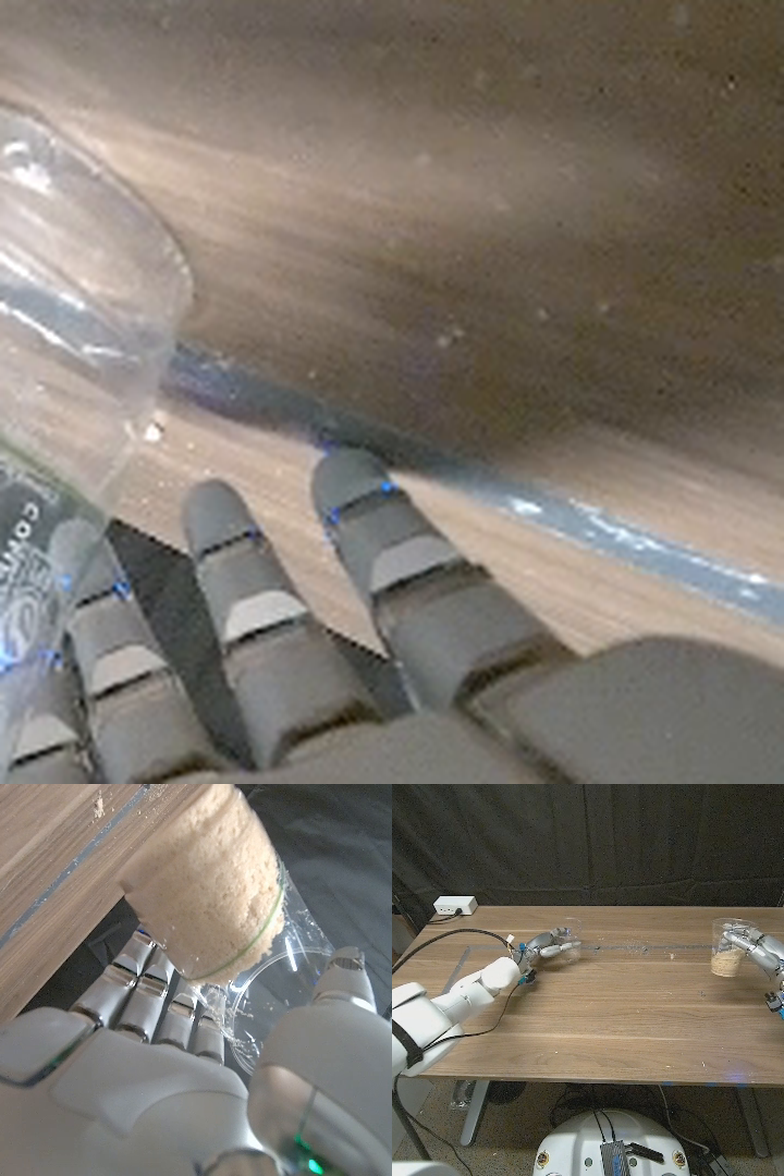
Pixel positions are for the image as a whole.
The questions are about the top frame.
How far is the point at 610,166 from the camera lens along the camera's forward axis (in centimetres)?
10.0

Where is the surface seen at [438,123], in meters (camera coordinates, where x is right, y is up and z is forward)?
(0.003, 0.023, 0.103)

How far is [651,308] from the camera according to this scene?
118mm

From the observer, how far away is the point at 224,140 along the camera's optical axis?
4.64 inches

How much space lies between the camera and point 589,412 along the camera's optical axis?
144 mm

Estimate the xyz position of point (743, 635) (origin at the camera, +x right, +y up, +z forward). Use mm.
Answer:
(57, -41, 196)

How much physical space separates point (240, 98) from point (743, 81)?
47 millimetres

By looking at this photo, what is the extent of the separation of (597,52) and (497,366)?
5.8 cm

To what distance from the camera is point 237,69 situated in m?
0.11

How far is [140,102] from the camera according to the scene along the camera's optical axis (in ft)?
0.39

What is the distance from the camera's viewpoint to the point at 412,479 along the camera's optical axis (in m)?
0.20

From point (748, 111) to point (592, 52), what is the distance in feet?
0.04

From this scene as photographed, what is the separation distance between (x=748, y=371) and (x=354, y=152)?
0.151 ft

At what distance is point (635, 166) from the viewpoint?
9.9 cm

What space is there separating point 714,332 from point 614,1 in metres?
0.04

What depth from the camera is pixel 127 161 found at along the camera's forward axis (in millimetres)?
130

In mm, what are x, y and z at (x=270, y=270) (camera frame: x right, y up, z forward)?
(-18, 16, 143)

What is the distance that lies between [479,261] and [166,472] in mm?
197
